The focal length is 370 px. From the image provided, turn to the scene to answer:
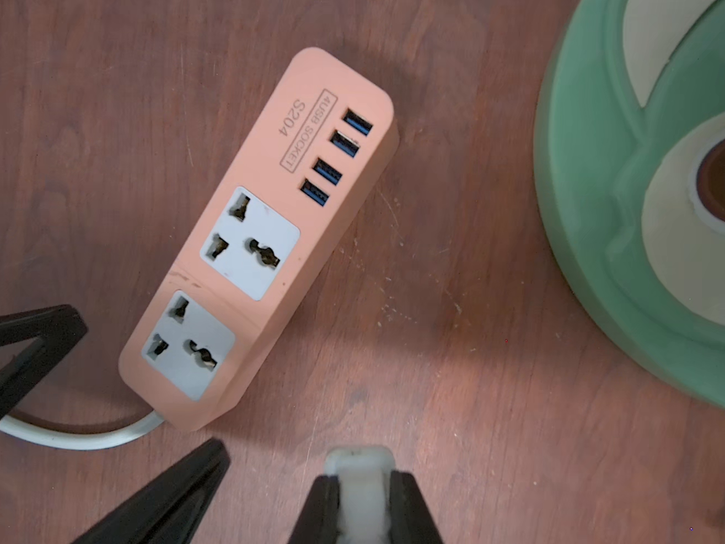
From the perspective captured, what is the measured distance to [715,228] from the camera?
0.131 metres

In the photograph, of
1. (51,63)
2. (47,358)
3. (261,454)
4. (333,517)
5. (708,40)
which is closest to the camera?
(333,517)

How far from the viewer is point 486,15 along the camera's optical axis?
17.6 cm

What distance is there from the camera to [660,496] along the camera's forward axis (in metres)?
0.158

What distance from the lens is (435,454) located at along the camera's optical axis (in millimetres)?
173

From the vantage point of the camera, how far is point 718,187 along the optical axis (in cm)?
13.0

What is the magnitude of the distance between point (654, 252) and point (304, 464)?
0.573 ft

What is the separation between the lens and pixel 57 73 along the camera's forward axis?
0.688 ft

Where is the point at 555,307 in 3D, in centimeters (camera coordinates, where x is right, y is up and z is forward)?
(8.8, -1.5, 16.7)

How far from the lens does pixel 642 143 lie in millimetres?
140

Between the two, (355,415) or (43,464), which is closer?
(355,415)

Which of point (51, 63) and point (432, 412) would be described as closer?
point (432, 412)

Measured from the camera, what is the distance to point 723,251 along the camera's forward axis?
0.429 feet

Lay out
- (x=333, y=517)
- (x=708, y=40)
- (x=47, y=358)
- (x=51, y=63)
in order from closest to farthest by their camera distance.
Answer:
1. (x=333, y=517)
2. (x=708, y=40)
3. (x=47, y=358)
4. (x=51, y=63)

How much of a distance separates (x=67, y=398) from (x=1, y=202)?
10.8 centimetres

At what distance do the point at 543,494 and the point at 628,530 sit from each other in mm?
39

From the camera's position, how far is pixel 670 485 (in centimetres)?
15.8

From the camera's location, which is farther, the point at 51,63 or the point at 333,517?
the point at 51,63

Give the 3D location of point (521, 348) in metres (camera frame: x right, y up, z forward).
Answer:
(0.073, -0.033, 0.169)

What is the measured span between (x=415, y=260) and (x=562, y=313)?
0.230 ft

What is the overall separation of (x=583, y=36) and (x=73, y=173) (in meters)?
0.253

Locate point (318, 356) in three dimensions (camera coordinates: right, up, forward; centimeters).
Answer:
(-2.2, -3.9, 18.3)

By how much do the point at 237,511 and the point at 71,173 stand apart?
190 millimetres
